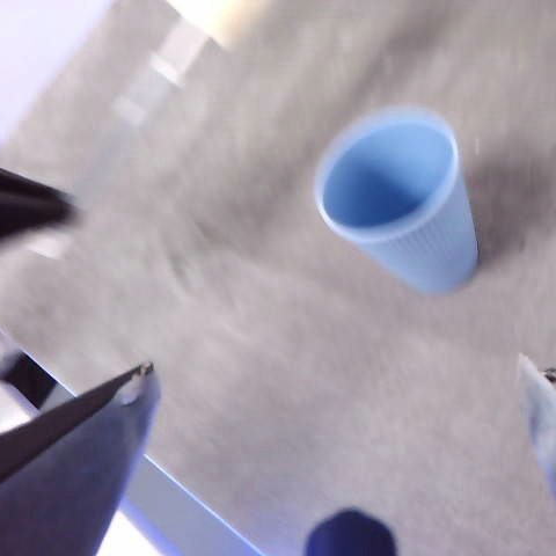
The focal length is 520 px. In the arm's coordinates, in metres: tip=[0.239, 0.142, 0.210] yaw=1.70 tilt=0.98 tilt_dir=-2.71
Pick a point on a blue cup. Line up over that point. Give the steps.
Blue cup: pixel (392, 194)
Spot straight below the gripper: (482, 497)
Error right in the picture ≈ -0.024 m
Error up in the picture ≈ 0.178 m
Picture right, in the arm's axes = (cos(yaw), sin(yaw)) = (cos(1.70), sin(1.70)) = (-0.129, 0.992)
Picture up, in the arm's axes = (-sin(yaw), cos(yaw)) = (-0.992, -0.129)
Move = error right × picture right + error up × picture up = -0.024 × (-0.129, 0.992) + 0.178 × (-0.992, -0.129) = (-0.173, -0.047) m
Target = tip + move = (0.239, 0.142) + (-0.173, -0.047) = (0.066, 0.095) m
Distance to move = √((-0.173)² + (-0.047)²) = 0.179 m
Lined up before the move (within 0.02 m)? 0.179 ≥ 0.02, so no
